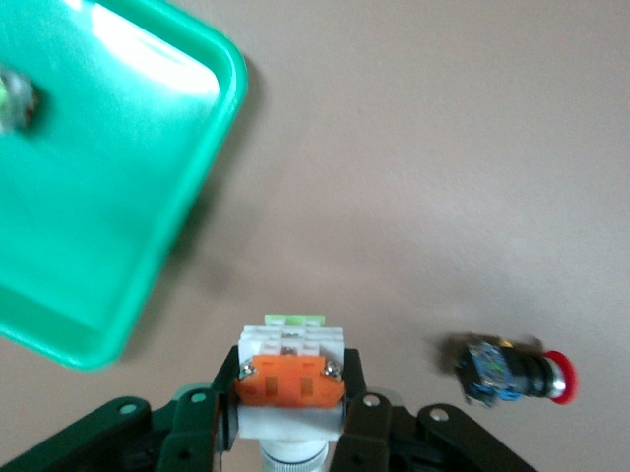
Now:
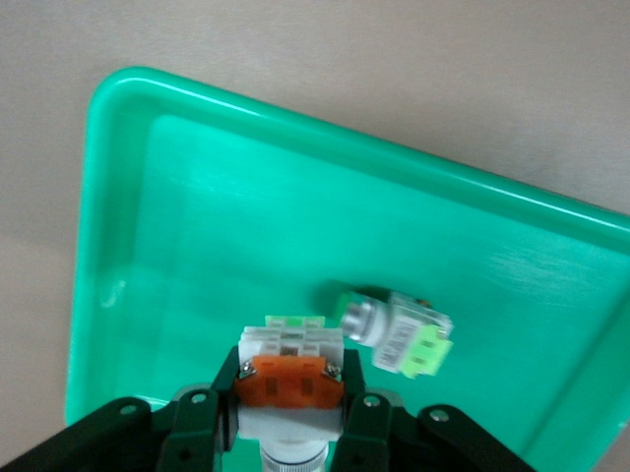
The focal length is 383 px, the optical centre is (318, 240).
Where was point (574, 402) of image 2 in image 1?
[163, 212]
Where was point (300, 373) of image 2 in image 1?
moved
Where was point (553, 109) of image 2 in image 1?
out of view
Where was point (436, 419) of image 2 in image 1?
on the gripper
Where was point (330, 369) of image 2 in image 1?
moved
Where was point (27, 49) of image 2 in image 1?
out of view
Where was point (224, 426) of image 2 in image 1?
on the gripper
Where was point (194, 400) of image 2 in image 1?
on the gripper
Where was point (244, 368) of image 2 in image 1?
on the gripper
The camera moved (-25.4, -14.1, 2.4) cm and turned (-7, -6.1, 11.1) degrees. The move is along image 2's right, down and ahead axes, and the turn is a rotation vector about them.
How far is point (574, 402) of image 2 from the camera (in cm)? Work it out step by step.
Same point in image 1: (163, 212)
Lens distortion: small
Corrected for the turn = (163, 212) rotated by (7, 6.1, -11.1) degrees = (200, 192)
Disparity in x = 200 - 574 = -374 px
Pixels from centre = 200 - 318 = -118 px
Depth = (focal length * move right - pixels from centre * move ahead) / disparity = (383 * (-25.4) - (-118) * 2.4) / (-374) = (-9728.2 - (-283.2)) / (-374) = -9445 / (-374) = 25.3 cm
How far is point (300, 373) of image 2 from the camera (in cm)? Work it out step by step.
Same point in image 1: it moved, so can't triangulate
Depth by eye ≈ 12.6 cm
